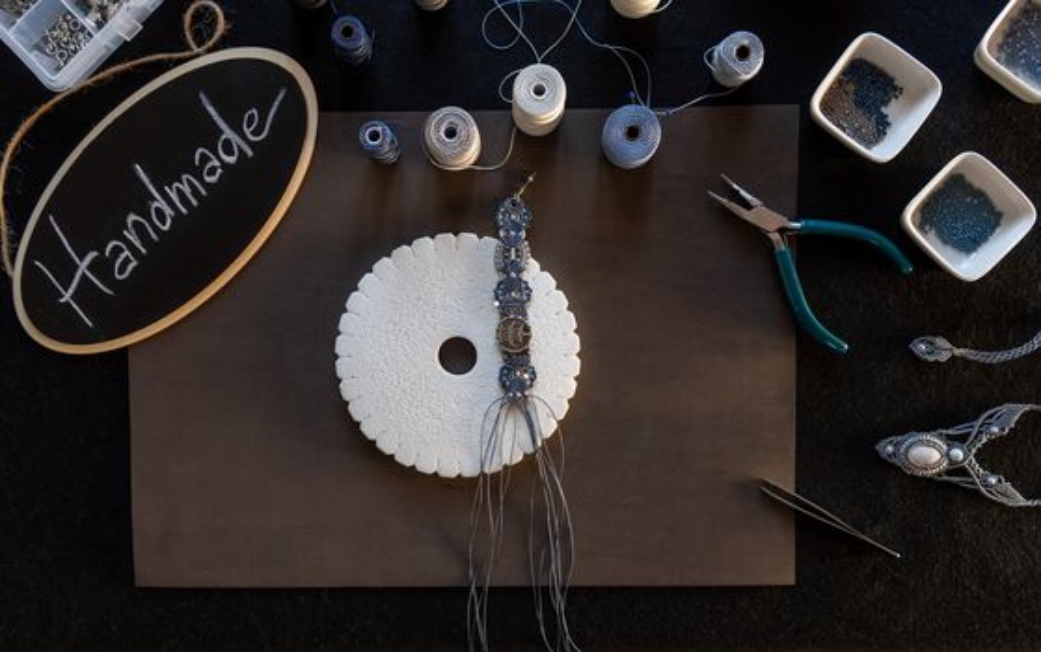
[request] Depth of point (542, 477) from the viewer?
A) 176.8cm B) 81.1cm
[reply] B)
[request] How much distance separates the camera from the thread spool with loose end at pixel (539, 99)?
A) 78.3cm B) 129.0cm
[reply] A)
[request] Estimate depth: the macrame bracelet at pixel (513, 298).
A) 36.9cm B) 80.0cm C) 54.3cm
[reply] B)
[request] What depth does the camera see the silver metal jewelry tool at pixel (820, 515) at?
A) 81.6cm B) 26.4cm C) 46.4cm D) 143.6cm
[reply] A)
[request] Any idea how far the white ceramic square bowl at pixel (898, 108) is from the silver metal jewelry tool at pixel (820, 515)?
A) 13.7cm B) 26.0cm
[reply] B)
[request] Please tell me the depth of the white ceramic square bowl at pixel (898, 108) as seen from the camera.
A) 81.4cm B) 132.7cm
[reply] A)
